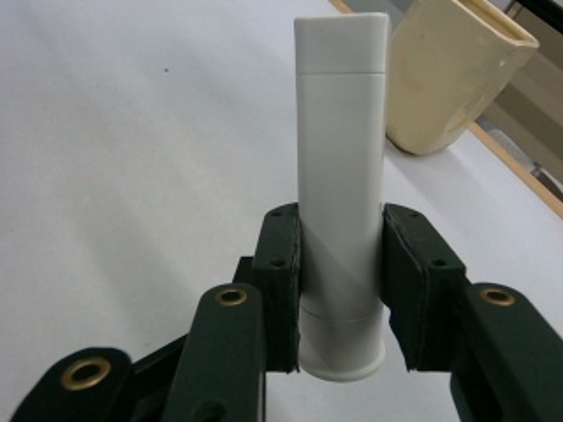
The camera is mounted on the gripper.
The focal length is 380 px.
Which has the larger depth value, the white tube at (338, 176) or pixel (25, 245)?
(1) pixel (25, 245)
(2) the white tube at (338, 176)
1
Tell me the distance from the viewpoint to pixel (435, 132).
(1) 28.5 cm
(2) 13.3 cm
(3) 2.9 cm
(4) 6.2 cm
1
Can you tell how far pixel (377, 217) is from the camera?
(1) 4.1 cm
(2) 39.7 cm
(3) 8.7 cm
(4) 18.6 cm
3
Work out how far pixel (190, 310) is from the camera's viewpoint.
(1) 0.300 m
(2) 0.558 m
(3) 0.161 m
3
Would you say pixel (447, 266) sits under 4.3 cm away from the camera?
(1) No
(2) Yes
1
